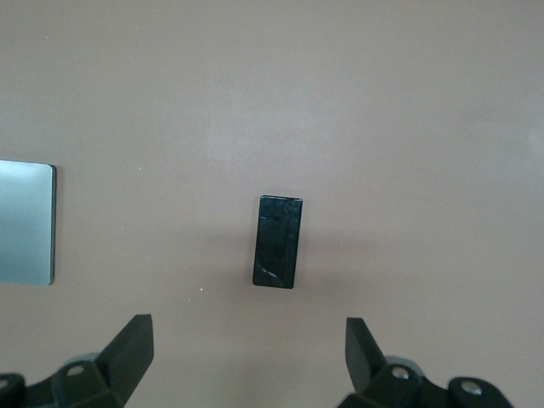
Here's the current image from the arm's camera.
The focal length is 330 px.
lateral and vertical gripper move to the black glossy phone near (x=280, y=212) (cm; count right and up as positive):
(+2.6, +0.2)
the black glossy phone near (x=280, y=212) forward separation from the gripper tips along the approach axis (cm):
39.2
